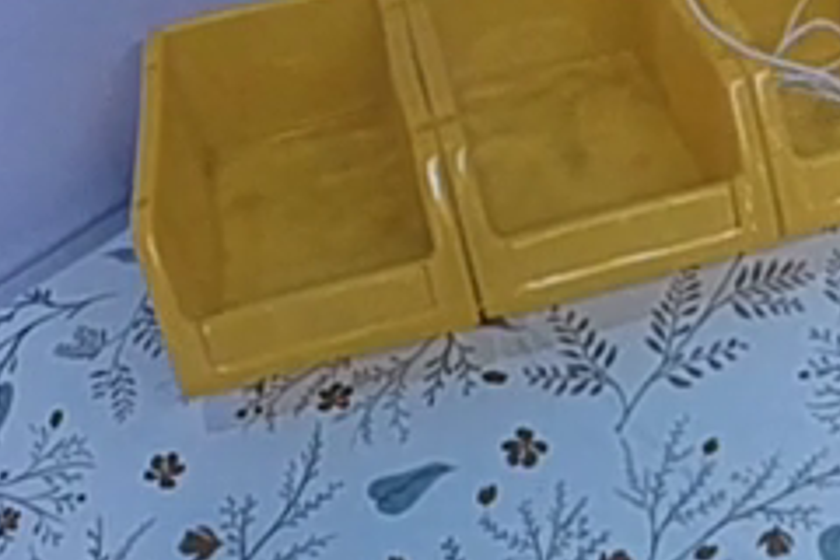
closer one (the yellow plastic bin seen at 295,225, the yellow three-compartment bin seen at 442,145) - The yellow three-compartment bin.
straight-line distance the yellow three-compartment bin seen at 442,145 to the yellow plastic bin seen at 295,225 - 12 cm.
